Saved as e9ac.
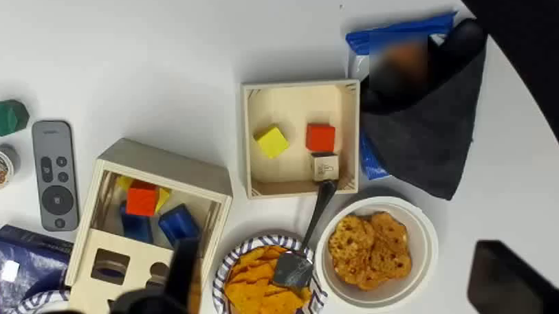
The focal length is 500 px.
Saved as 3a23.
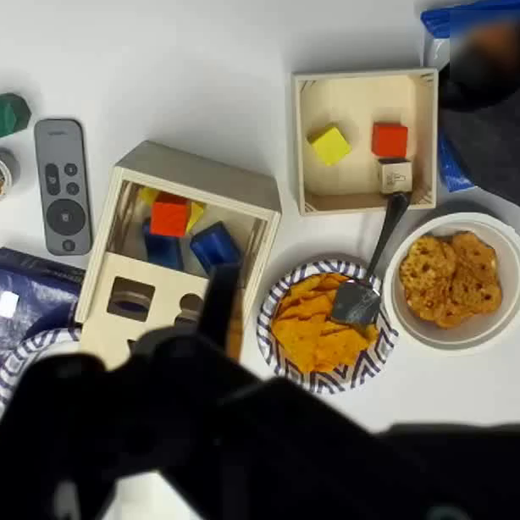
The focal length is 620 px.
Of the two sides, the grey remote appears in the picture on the left.
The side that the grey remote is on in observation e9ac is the left.
